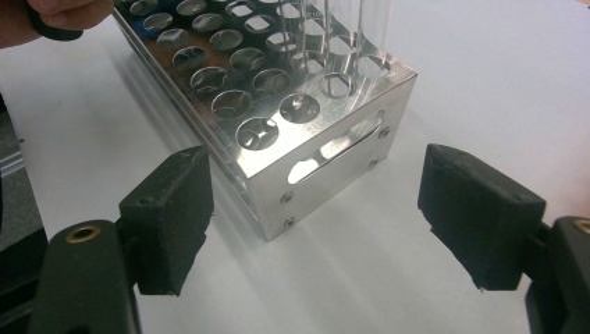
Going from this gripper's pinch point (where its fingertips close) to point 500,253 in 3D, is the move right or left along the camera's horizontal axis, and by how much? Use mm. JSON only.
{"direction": "right", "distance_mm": 40}

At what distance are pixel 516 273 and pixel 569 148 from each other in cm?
19.5

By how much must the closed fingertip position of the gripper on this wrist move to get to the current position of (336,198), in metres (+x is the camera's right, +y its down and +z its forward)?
(0.018, 0.011, 0.082)

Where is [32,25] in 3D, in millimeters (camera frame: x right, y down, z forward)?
(-163, -89, 187)

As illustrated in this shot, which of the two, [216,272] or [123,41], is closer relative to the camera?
[216,272]

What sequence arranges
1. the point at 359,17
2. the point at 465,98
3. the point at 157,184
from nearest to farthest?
the point at 157,184, the point at 359,17, the point at 465,98

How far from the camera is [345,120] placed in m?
0.139

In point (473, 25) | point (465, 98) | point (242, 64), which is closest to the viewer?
point (242, 64)

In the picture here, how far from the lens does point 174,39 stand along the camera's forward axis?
0.175 metres

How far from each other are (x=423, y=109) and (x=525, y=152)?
7.3 centimetres

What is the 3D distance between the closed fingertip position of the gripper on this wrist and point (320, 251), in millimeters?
76

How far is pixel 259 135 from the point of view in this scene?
0.436 ft

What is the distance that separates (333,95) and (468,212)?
0.084 meters

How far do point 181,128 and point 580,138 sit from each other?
28.9 cm

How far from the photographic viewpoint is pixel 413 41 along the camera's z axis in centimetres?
28.0

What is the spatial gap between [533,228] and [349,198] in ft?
0.418

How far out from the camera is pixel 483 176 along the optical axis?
76mm

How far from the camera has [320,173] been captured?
0.160 meters

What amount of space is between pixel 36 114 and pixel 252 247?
21.9 cm

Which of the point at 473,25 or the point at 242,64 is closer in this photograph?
the point at 242,64

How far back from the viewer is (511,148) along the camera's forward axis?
0.209m

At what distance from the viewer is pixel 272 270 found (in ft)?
0.564

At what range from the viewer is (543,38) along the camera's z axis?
0.894ft

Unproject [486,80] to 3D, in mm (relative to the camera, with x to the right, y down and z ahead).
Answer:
(159, -72, 247)

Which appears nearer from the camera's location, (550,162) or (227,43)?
(227,43)

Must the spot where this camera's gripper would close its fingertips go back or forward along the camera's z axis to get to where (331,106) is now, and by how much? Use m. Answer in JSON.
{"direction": "forward", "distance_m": 0.027}

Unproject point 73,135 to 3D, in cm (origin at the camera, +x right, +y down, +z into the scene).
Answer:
(-17.2, -2.5, 23.3)
